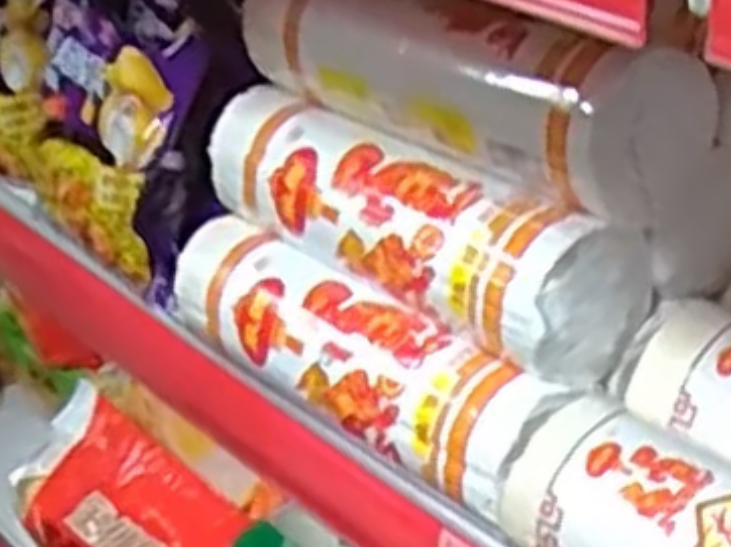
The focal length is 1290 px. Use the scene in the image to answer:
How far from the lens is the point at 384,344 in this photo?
1.740 ft

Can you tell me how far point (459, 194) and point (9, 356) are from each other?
0.809m

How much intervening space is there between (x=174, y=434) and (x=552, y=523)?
606 millimetres

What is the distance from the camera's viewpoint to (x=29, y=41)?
78.8 centimetres

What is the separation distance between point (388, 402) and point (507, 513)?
7.4cm

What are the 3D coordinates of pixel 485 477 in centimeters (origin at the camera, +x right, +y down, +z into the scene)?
(4.5, 7.7, 48.3)

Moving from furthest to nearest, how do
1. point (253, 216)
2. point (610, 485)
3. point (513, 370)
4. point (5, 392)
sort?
point (5, 392)
point (253, 216)
point (513, 370)
point (610, 485)

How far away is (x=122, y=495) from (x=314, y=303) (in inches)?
17.62

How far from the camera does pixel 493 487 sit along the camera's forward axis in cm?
48.2

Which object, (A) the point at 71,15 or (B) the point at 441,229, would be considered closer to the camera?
(B) the point at 441,229

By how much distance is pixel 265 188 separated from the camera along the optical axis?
1.974ft

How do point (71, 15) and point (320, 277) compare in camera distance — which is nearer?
point (320, 277)

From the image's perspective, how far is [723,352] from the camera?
1.596 ft

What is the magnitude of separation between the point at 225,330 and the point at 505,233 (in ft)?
0.553

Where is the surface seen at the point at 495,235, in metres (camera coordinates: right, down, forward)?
(0.050, -0.015, 0.490)

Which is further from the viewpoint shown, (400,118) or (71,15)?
(71,15)

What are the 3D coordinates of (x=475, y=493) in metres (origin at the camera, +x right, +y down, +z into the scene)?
(0.042, 0.084, 0.488)

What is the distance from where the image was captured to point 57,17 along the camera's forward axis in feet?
2.469

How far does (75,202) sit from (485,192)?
0.295m

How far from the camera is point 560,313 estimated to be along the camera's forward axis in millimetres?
480

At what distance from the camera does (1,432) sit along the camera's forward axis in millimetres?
1236

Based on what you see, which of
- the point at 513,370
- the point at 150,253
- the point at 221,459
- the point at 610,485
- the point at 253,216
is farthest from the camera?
the point at 221,459

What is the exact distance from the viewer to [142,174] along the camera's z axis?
688mm
